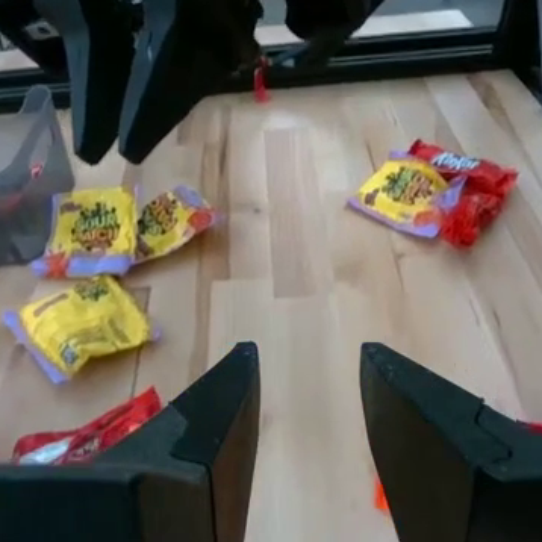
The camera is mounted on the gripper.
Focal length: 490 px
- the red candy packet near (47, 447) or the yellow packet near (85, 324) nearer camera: The red candy packet.
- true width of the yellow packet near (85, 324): 7.1 cm.
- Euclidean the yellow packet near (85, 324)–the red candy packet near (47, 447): 8.0 cm.
